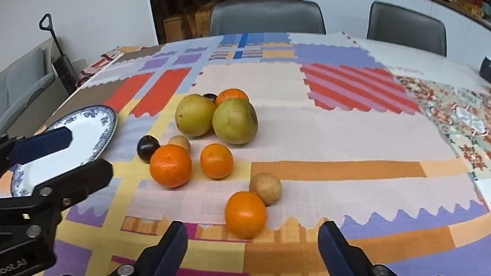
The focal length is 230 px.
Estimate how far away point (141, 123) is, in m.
0.301
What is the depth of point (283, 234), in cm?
17.5
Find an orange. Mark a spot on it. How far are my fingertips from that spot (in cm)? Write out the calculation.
Where the fingertips would meet: pixel (254, 225), depth ≈ 12.9 cm
Orange: pixel (246, 210), depth ≈ 16.3 cm
Ahead = object depth - fingertip depth = 16.3 - 12.9 = 3.4 cm
Right of the fingertips ≈ -0.6 cm
Down from the fingertips ≈ -0.2 cm
Straight-line distance = √(ahead² + right² + down²) = √(3.4² + (-0.6)² + (-0.2)²) = 3.5 cm
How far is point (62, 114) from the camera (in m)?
0.366
